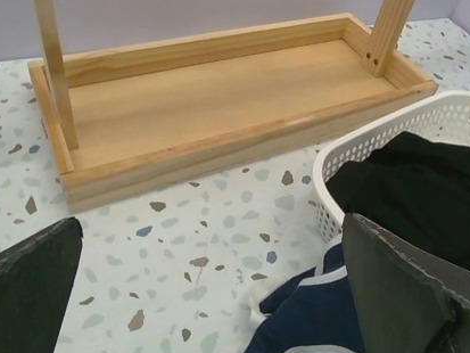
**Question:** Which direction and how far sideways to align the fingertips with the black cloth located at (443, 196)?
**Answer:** right 219 mm

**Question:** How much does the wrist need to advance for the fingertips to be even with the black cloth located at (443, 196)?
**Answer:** ~181 mm

